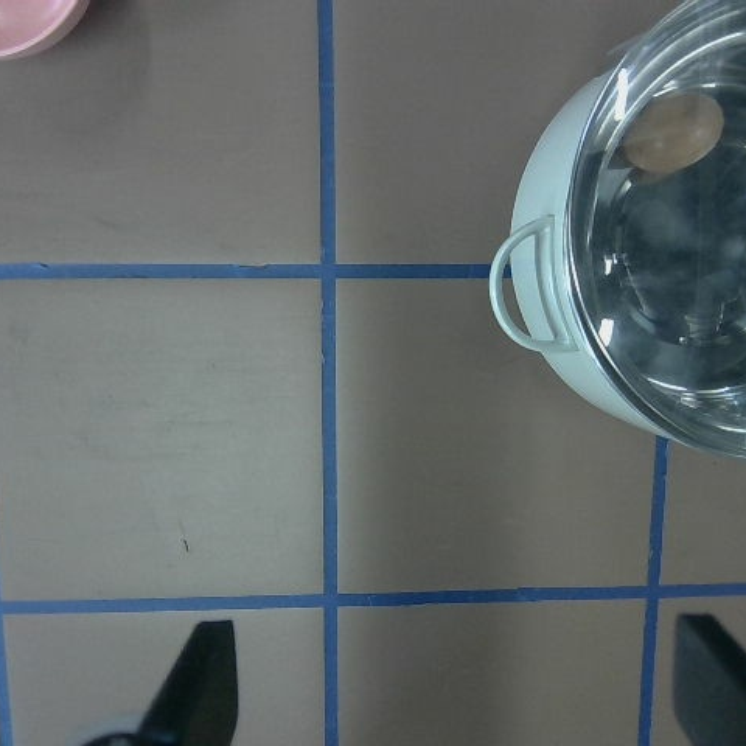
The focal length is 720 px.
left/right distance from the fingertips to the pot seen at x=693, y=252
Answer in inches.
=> Estimate: 7.0 inches to the right.
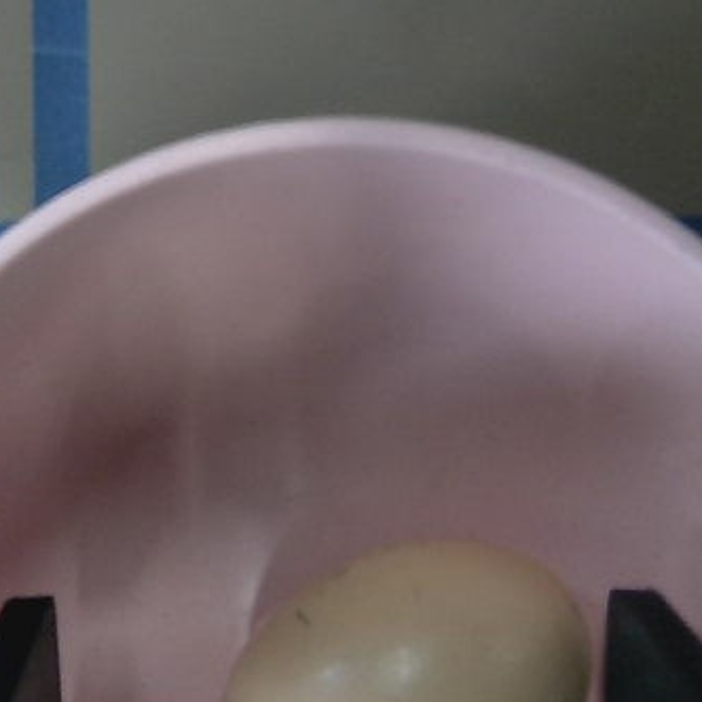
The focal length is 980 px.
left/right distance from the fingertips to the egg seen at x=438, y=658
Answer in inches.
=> Estimate: 0.6 inches to the right.
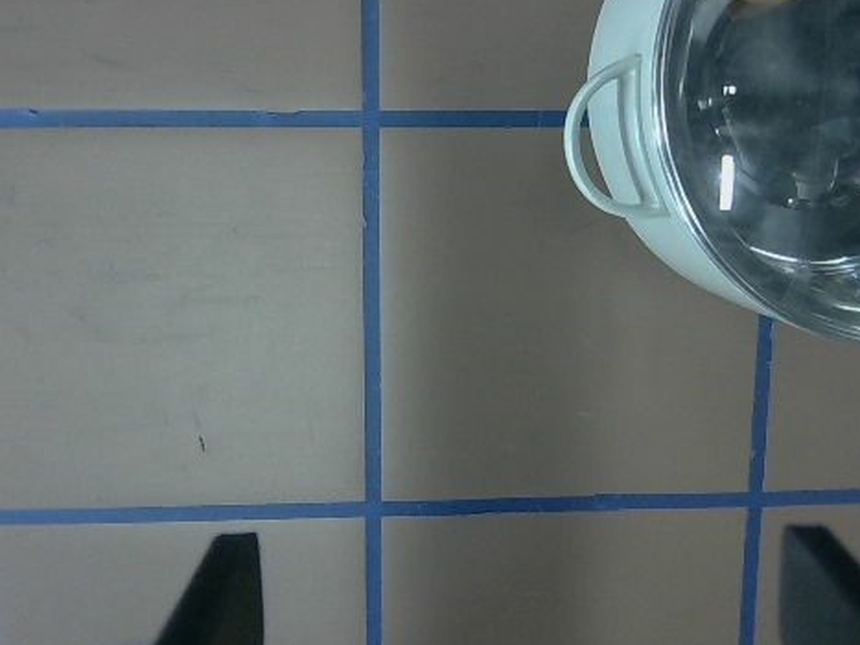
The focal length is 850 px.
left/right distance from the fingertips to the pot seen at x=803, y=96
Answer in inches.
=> Estimate: 7.0 inches to the right.
